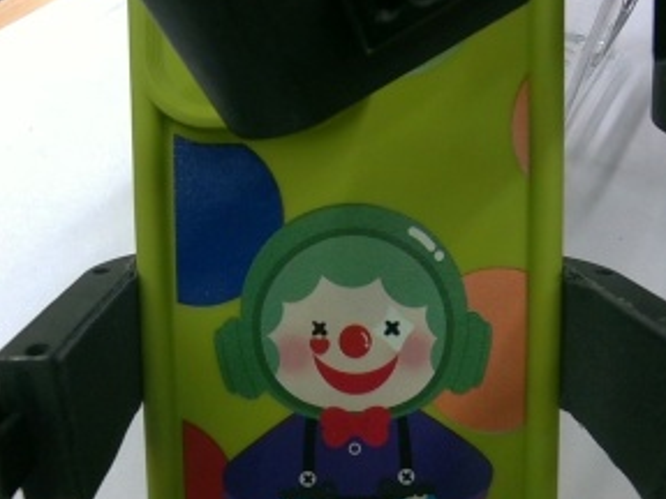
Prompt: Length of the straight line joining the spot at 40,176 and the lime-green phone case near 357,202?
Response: Approx. 226 millimeters.

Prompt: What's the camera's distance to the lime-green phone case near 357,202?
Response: Approx. 81 millimeters.

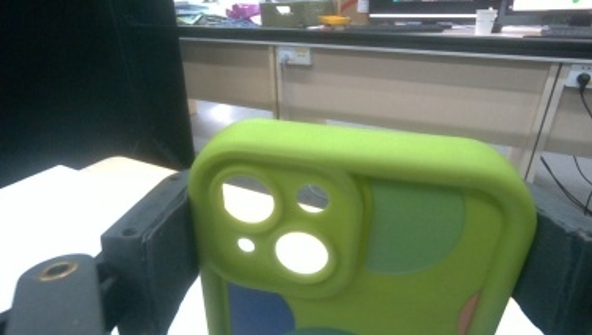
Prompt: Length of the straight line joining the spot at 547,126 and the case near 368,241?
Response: Approx. 1520 millimeters.

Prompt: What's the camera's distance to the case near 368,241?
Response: Approx. 78 millimeters.

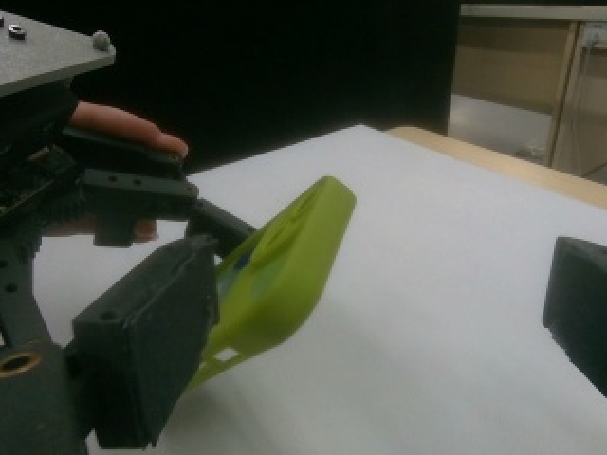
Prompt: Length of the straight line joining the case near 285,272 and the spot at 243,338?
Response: Approx. 23 millimeters.

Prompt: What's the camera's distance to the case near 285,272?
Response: Approx. 117 millimeters.

